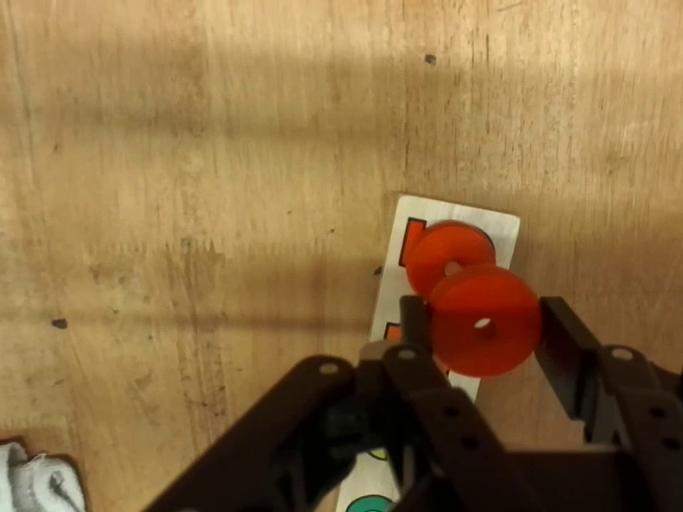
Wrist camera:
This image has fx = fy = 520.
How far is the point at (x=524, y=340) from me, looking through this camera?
The point at (x=524, y=340) has a depth from the camera of 156 millimetres.
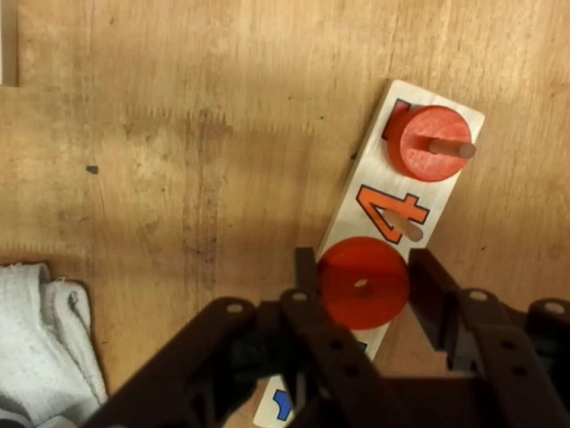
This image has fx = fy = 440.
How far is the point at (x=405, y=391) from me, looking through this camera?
The point at (x=405, y=391) has a depth from the camera of 90 millimetres.
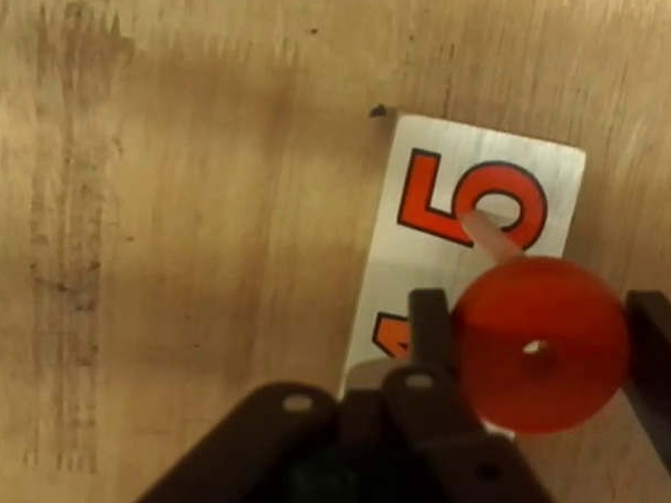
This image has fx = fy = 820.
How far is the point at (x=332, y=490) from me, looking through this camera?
The point at (x=332, y=490) has a depth from the camera of 117 millimetres.
